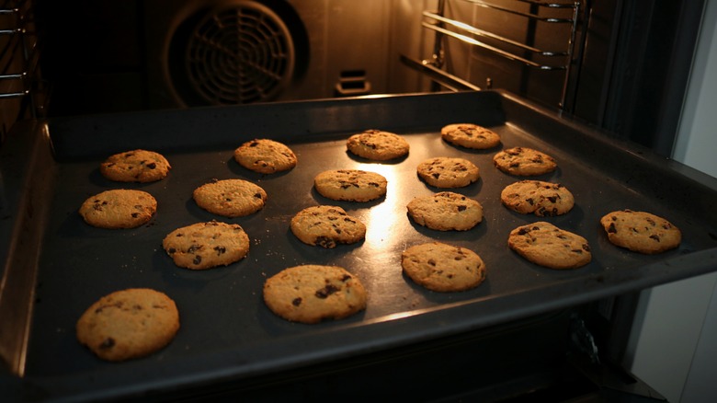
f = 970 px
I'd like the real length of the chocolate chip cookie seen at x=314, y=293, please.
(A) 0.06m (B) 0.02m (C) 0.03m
(A) 0.06m
